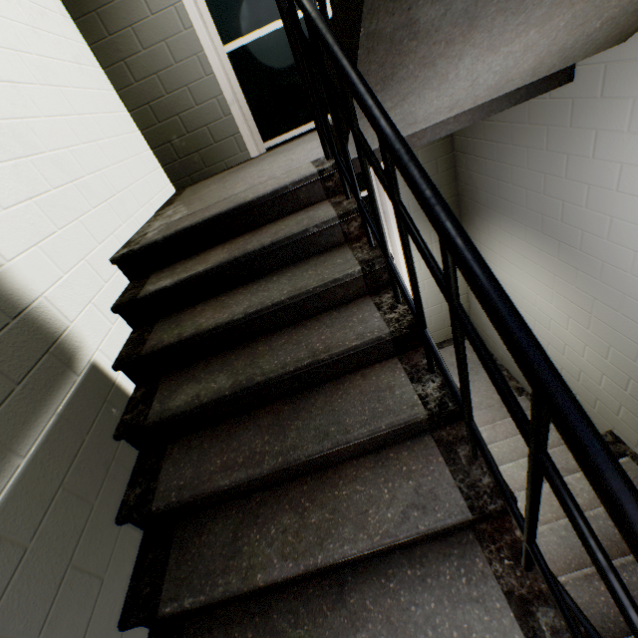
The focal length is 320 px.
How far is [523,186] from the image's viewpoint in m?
2.71

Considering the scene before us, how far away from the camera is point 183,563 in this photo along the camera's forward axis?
127cm

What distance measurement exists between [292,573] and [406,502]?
47 centimetres

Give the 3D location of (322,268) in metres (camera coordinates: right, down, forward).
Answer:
(0.02, -0.26, 1.64)

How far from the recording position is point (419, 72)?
3.76 ft

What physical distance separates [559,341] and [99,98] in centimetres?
453

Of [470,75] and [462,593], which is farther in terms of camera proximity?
[470,75]

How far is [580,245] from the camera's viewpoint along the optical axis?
236 cm

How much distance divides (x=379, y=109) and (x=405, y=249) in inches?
15.3

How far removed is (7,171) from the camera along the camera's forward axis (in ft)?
4.78

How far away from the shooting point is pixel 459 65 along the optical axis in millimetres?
1207

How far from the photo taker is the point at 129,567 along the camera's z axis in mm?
1306

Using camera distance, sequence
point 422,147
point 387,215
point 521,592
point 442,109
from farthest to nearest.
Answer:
point 387,215, point 422,147, point 442,109, point 521,592

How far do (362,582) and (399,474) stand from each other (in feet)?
1.31

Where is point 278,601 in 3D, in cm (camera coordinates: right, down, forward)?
(-15, 107, 121)

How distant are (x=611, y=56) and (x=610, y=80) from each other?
11 centimetres

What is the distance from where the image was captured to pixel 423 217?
3.97 meters

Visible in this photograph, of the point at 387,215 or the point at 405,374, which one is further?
the point at 387,215

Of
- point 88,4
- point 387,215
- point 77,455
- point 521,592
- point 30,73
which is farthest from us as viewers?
point 387,215

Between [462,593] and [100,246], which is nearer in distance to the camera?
[462,593]

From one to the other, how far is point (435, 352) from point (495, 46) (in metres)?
1.15

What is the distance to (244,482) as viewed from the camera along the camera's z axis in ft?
4.42

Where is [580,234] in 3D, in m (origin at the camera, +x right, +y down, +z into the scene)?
(1.91, -0.61, 2.32)
